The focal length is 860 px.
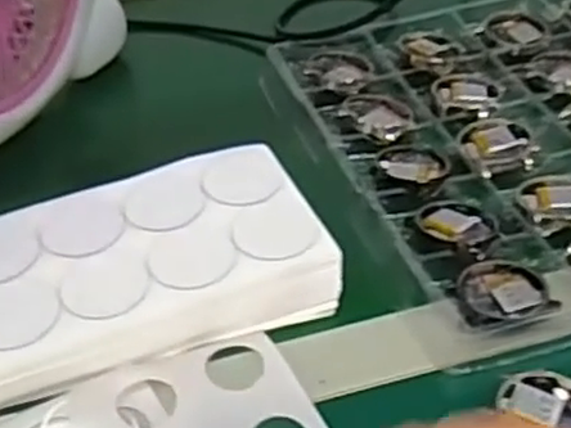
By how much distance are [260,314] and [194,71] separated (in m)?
0.31

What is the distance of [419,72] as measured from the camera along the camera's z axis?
0.60 meters

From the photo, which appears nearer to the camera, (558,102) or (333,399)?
(333,399)

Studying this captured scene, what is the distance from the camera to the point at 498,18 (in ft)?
2.16

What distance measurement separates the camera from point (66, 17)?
592 millimetres

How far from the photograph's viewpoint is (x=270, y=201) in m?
0.47

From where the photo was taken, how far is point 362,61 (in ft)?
2.03

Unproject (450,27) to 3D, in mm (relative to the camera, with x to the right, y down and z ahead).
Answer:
(120, -135, 645)

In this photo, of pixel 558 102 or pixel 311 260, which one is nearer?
pixel 311 260

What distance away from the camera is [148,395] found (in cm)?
40.6

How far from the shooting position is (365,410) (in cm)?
41.9

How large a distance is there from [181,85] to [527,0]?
272mm

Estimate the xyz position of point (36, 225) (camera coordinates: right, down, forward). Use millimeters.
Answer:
(-135, 6, 461)

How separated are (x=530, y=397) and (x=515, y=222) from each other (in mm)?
123

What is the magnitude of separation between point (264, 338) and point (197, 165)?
0.12 m

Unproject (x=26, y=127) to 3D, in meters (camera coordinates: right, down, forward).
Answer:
(-0.177, -0.059, 0.586)

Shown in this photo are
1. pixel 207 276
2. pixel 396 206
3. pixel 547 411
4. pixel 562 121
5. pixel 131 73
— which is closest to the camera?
pixel 547 411

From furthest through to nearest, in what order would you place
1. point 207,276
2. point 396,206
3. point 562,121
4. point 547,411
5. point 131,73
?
point 131,73
point 562,121
point 396,206
point 207,276
point 547,411

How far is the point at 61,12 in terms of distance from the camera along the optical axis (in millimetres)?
590

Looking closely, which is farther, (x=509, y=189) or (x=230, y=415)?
(x=509, y=189)

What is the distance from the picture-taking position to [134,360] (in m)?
0.42

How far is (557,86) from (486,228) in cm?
15.7

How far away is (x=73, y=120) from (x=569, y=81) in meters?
0.34
